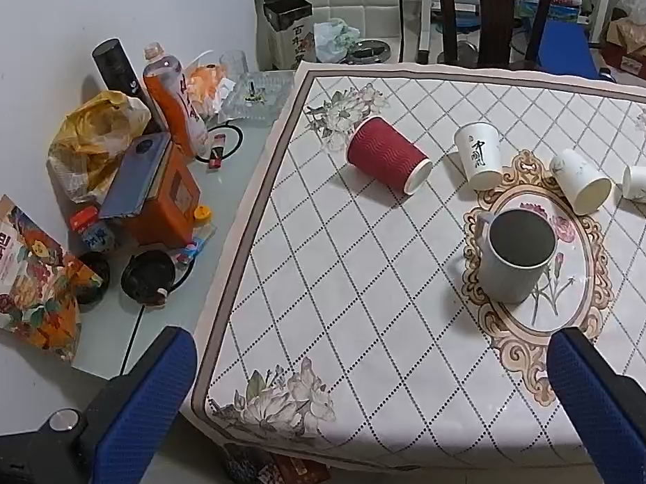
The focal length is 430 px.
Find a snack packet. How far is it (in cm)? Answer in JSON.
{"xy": [14, 271], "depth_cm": 41.9}
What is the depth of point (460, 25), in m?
2.303
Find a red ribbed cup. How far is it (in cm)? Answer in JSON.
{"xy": [388, 154], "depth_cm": 60.8}
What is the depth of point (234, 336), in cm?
51.6
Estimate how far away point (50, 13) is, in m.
0.458
